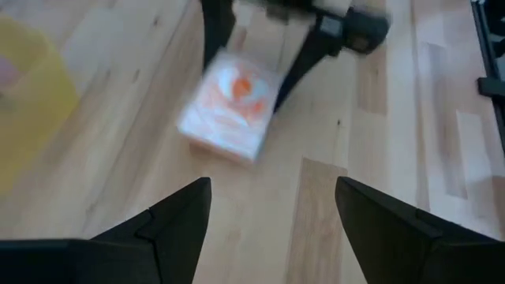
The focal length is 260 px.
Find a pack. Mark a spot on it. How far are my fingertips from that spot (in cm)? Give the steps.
Where the fingertips would meet: pixel (277, 189), depth ≈ 11.0 cm
Pack: pixel (229, 106), depth ≈ 21.6 cm
Forward = object depth - fingertip depth = 21.6 - 11.0 = 10.6 cm
Right of the fingertips ≈ -3.1 cm
Down from the fingertips ≈ -5.1 cm
Straight-line distance = √(forward² + right² + down²) = √(10.6² + (-3.1)² + (-5.1)²) = 12.2 cm
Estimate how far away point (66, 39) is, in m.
0.261
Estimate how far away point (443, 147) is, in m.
0.280
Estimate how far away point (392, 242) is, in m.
0.071
